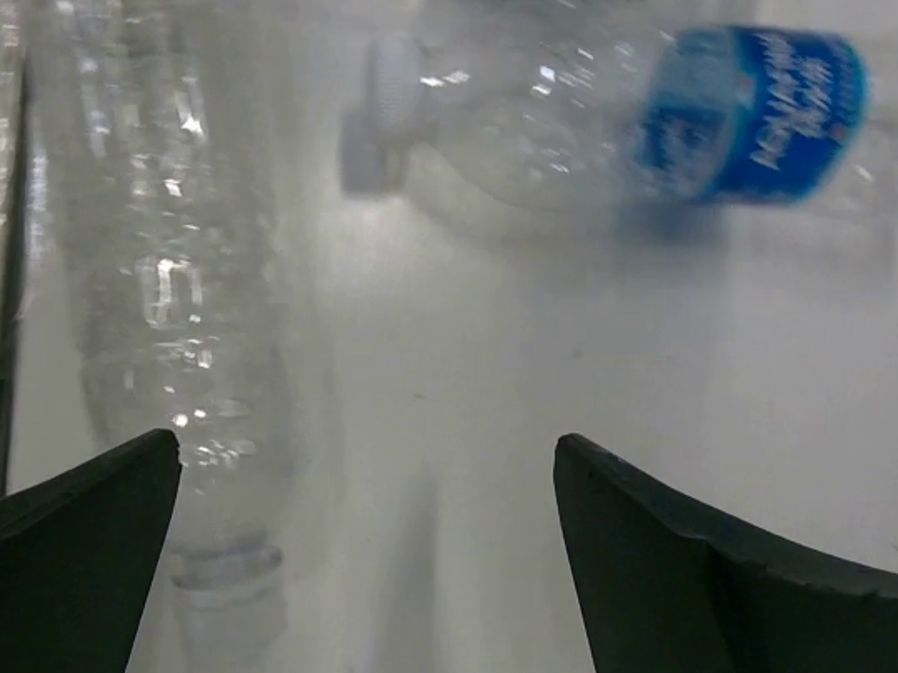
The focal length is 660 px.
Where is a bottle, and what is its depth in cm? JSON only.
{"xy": [708, 114], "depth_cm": 19.9}
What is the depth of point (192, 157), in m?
0.222
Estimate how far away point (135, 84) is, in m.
0.219
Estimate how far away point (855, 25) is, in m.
0.260
